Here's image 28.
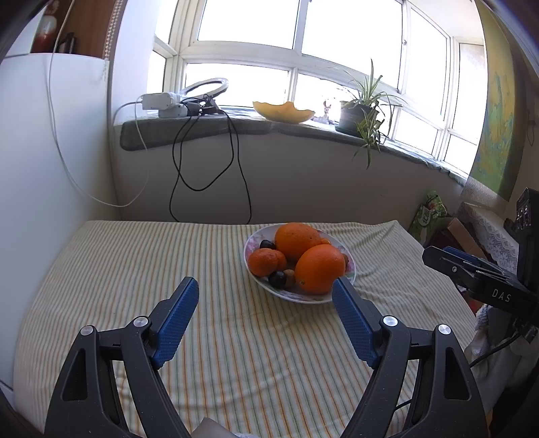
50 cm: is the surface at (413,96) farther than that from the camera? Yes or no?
yes
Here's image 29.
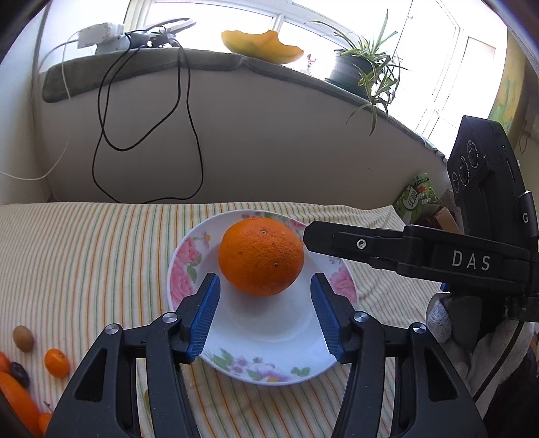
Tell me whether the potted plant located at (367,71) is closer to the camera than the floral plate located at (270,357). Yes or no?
no
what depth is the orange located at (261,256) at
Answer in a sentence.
Relative to the camera, the orange located at (261,256) sits at a depth of 15.8 cm.
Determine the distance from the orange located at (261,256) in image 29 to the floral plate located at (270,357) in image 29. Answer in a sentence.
The Euclidean distance from the orange located at (261,256) in image 29 to the floral plate located at (270,357) in image 29 measures 8.1 cm.
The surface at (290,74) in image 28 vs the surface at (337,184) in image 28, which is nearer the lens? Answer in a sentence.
From the camera's viewpoint, the closer of the surface at (290,74) in image 28 and the surface at (337,184) in image 28 is the surface at (337,184) in image 28.
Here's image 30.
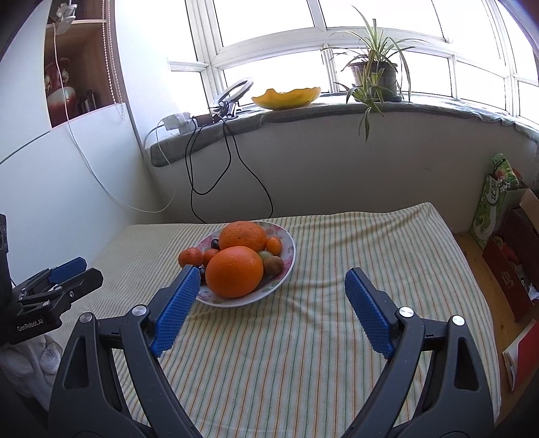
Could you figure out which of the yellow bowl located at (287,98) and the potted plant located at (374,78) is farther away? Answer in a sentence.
Between the potted plant located at (374,78) and the yellow bowl located at (287,98), the one that lies farther from the camera is the yellow bowl.
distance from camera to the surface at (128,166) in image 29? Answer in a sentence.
The distance between the lens and the surface at (128,166) in image 29 is 35.4 cm.
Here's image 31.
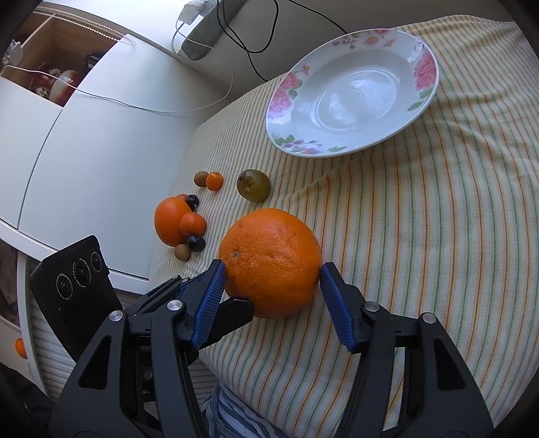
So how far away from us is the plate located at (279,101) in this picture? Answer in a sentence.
Seen from the camera, the plate located at (279,101) lies at a depth of 20.6 cm.
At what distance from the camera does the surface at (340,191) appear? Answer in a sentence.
The camera's distance to the surface at (340,191) comes out to 15.0 cm.
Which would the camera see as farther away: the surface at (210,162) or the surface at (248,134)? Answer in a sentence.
Checking the surface at (210,162) against the surface at (248,134), the farther from the camera turns out to be the surface at (210,162).
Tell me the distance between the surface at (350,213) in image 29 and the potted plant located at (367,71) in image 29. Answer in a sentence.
Going straight from the surface at (350,213) in image 29 to the potted plant located at (367,71) in image 29 covers 31.6 cm.
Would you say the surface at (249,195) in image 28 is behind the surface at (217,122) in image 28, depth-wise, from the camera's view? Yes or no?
yes
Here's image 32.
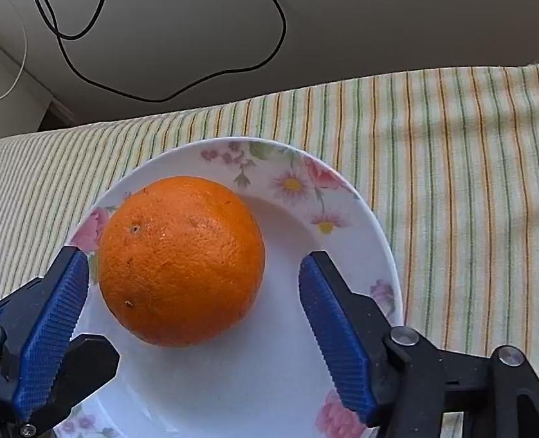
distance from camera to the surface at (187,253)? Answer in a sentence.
The distance between the lens and the surface at (187,253) is 13.5 cm.
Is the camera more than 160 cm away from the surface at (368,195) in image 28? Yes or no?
no
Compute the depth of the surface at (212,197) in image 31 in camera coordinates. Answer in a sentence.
In camera coordinates, the surface at (212,197) in image 31 has a depth of 30.0 cm.
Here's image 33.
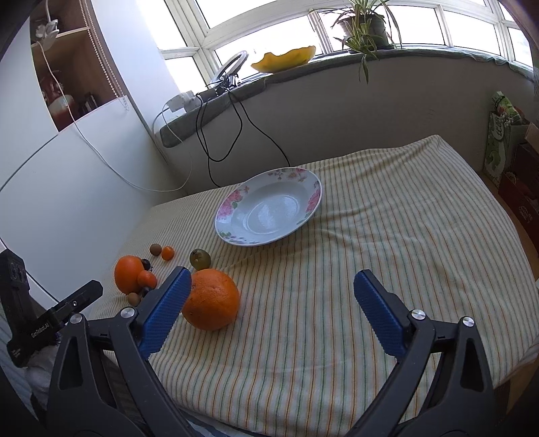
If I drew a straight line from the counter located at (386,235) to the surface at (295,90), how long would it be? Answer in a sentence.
The 3D distance between the counter located at (386,235) and the surface at (295,90) comes to 43.2 cm.
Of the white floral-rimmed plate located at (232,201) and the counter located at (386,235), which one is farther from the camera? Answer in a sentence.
Between the counter located at (386,235) and the white floral-rimmed plate located at (232,201), the greater distance from the camera belongs to the white floral-rimmed plate.
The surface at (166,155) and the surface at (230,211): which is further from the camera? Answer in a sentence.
As for the surface at (166,155) and the surface at (230,211), the farther away is the surface at (166,155).
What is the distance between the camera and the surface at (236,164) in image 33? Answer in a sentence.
The surface at (236,164) in image 33 lies at roughly 64.9 cm from the camera.
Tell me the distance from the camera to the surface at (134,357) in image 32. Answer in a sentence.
The picture puts the surface at (134,357) in image 32 at a depth of 18.6 cm.
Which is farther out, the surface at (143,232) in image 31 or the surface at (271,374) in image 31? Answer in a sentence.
Seen from the camera, of the surface at (143,232) in image 31 and the surface at (271,374) in image 31 the further one is the surface at (143,232) in image 31.
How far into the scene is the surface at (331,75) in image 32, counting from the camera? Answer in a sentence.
The range from the camera to the surface at (331,75) in image 32 is 45.6 cm.
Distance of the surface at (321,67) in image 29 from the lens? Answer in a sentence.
The camera sees the surface at (321,67) in image 29 at a depth of 85.6 cm.
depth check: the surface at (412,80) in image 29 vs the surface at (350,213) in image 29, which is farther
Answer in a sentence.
From the camera's viewpoint, the farther of the surface at (412,80) in image 29 and the surface at (350,213) in image 29 is the surface at (412,80) in image 29.
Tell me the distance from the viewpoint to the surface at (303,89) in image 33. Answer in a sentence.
From the lens, the surface at (303,89) in image 33 is about 46.5 cm away.
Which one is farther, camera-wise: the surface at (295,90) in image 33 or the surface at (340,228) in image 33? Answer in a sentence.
Measured from the camera, the farther of the surface at (295,90) in image 33 and the surface at (340,228) in image 33 is the surface at (295,90) in image 33.
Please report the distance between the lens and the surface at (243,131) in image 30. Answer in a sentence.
The z-distance from the camera to the surface at (243,131) in image 30 is 51.4 cm.
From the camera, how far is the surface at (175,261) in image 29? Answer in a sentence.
The distance from the camera to the surface at (175,261) in image 29 is 15.8 cm.
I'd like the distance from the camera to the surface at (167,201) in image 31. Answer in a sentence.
From the lens, the surface at (167,201) in image 31 is about 28.7 cm away.
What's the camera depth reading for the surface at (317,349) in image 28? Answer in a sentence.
The surface at (317,349) in image 28 is at a depth of 21.0 cm.
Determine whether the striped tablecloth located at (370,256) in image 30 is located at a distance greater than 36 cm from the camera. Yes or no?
no
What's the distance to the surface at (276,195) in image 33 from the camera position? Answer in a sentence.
The surface at (276,195) in image 33 sits 35.9 cm from the camera.
